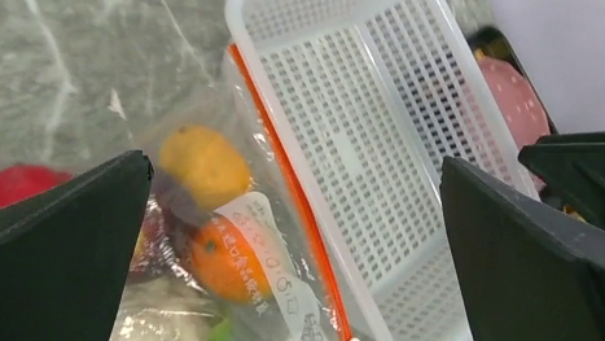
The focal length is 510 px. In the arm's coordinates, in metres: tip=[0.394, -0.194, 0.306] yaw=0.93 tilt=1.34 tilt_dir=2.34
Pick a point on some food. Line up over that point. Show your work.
Food: at (200, 157)
Spot straight below the gripper: (84, 257)
Offset right in the picture ≈ 0.053 m
Offset up in the picture ≈ 0.068 m
Picture right, in the arm's axes = (cos(yaw), sin(yaw)) = (cos(0.93), sin(0.93)) = (0.598, 0.802)
Picture up, in the arm's axes = (-sin(yaw), cos(yaw)) = (-0.802, 0.598)
Move = offset right * picture right + offset up * picture up = 0.053 * (0.598, 0.802) + 0.068 * (-0.802, 0.598) = (-0.023, 0.083) m
Goal = tip + move = (0.394, -0.194) + (-0.023, 0.083) = (0.371, -0.111) m
Length of the move = sqrt((-0.023)^2 + 0.083^2) = 0.086 m
Lined up before moving (within 0.02 m)? 0.086 >= 0.02, so no
